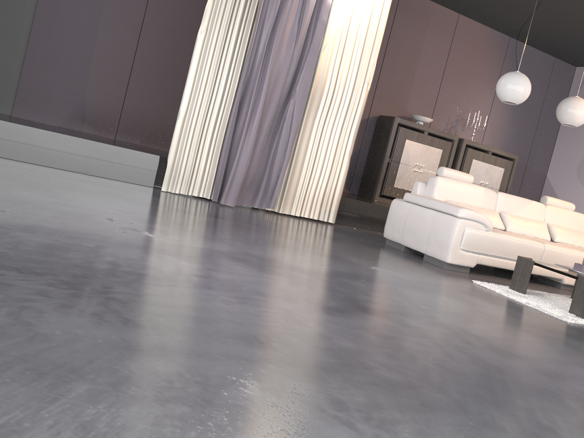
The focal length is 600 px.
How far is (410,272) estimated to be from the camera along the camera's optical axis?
4.33 metres

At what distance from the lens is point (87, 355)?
1.53 m

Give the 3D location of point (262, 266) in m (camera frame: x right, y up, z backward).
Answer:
(-0.15, -0.25, -3.20)

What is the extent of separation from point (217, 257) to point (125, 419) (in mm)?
1869

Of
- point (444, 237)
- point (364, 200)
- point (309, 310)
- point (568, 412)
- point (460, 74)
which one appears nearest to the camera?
point (568, 412)

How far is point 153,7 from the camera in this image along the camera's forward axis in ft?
20.2

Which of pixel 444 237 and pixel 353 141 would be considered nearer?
pixel 444 237

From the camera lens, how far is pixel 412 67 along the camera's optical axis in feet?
25.3

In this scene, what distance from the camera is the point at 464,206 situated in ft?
18.4

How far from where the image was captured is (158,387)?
1453mm

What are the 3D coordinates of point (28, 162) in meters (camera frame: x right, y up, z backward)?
(-2.20, 0.47, -5.01)

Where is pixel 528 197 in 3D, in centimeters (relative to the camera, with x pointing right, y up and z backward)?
(366, 33, -918)

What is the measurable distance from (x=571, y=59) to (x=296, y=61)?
5.22m

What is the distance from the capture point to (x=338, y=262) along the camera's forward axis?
3.96m

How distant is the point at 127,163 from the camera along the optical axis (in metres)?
5.38

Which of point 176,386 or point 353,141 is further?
point 353,141

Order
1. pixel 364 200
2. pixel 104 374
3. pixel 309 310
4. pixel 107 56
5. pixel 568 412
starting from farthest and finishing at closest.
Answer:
pixel 364 200, pixel 107 56, pixel 309 310, pixel 568 412, pixel 104 374

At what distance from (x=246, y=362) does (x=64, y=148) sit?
13.0 feet

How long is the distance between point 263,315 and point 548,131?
26.6 ft

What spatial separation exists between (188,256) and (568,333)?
88.3 inches

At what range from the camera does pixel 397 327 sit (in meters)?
2.61

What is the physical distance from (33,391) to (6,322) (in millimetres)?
393

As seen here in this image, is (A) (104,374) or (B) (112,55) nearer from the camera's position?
(A) (104,374)
